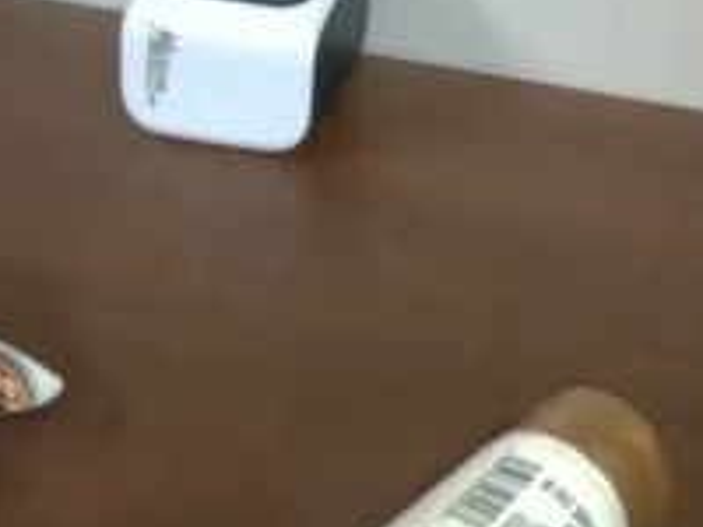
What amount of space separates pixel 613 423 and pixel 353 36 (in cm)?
34.8

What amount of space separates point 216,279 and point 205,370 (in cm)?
5.9

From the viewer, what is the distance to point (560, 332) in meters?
0.429

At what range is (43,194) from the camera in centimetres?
51.7

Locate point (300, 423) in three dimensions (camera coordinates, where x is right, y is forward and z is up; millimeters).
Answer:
(-14, 387, -52)

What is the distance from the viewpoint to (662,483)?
31.1cm

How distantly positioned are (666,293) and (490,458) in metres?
0.180

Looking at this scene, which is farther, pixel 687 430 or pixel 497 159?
pixel 497 159

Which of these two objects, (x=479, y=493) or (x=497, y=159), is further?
(x=497, y=159)

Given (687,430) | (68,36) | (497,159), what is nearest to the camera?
(687,430)

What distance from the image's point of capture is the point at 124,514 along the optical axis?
35.6cm

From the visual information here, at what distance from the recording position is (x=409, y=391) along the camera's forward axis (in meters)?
0.399

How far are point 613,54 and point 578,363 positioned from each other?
25.6cm

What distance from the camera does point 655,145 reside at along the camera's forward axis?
565mm

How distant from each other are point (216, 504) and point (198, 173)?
21.4 centimetres

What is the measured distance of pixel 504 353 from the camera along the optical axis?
41.8cm

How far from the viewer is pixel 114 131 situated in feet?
1.876

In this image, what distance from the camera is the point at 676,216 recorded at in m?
0.504

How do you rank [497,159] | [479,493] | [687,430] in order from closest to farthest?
[479,493]
[687,430]
[497,159]

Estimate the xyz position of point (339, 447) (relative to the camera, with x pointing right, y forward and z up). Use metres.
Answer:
(-0.002, 0.376, -0.058)

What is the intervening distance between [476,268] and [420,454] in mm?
114

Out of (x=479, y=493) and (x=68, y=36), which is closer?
(x=479, y=493)

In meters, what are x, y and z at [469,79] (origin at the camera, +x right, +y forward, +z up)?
(0.067, 0.636, 0.103)
